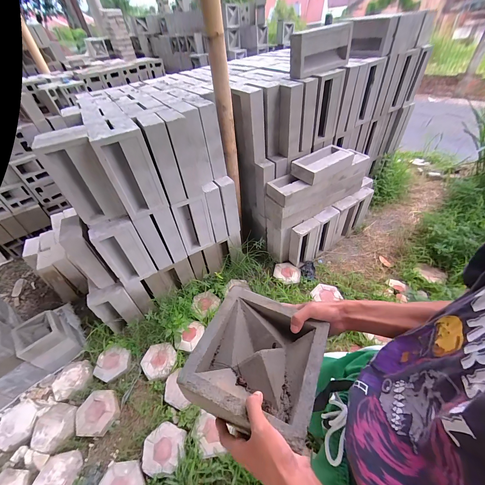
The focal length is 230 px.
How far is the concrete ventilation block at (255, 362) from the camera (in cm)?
40.4
